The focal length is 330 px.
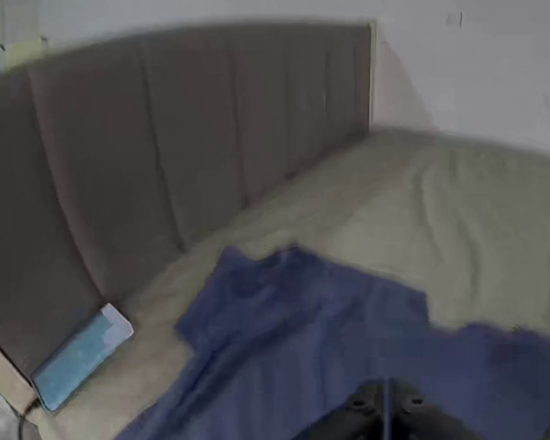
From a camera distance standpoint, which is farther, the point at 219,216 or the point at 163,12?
the point at 163,12

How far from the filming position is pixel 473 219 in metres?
0.492

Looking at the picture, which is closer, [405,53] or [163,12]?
[405,53]

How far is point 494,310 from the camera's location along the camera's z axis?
321mm

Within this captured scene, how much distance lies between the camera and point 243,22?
0.528 metres

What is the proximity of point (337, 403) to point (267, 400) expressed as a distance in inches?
2.55

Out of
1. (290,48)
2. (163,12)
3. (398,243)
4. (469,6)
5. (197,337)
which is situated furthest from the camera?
(163,12)

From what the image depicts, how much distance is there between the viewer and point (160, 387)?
31.8 centimetres

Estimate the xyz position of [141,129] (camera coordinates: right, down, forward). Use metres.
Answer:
(-0.189, -0.122, 0.435)

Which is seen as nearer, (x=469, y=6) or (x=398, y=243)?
(x=398, y=243)

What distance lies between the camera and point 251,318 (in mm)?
368

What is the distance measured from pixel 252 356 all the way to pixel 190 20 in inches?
62.15

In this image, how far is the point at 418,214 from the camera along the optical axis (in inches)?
20.74

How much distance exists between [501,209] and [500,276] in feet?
0.678

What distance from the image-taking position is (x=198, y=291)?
44.6 cm

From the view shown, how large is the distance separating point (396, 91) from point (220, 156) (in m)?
0.731

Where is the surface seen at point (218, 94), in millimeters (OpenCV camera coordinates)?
(-102, -204, 530)

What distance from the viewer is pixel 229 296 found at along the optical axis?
0.404 m

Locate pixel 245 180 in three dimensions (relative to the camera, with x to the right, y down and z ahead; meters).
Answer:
(-0.057, -0.075, 0.635)

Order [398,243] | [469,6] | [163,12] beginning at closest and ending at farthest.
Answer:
1. [398,243]
2. [469,6]
3. [163,12]

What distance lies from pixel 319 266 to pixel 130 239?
0.891 ft

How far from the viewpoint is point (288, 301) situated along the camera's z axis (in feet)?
1.270

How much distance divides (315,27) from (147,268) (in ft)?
2.004
